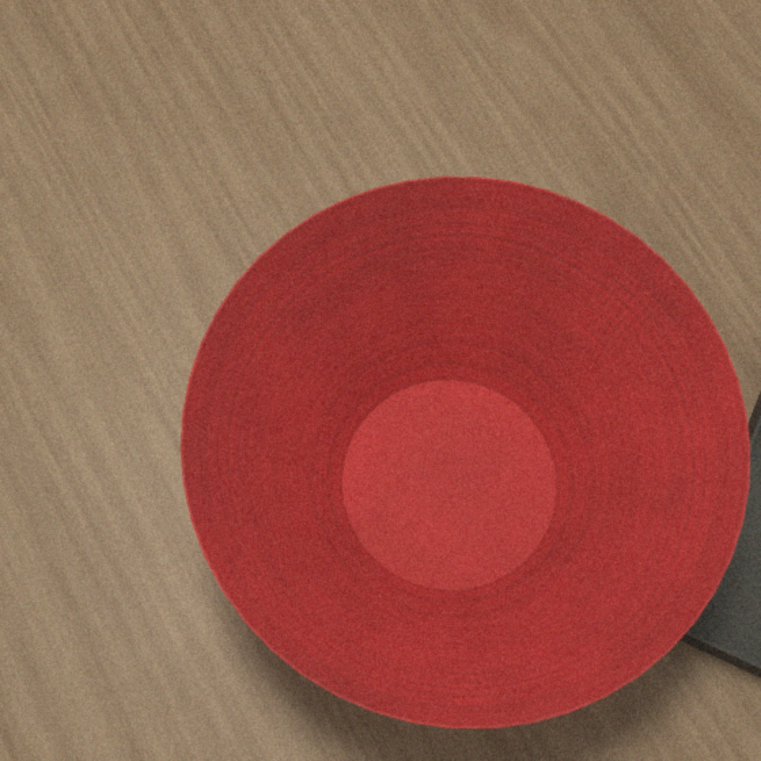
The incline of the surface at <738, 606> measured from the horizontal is 0 deg.
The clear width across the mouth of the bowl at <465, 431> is 249 mm.
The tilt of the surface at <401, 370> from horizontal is 53 deg.
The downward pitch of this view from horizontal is 72 deg.
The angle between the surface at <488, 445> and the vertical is 90 deg.
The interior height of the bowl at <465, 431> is 102 mm.
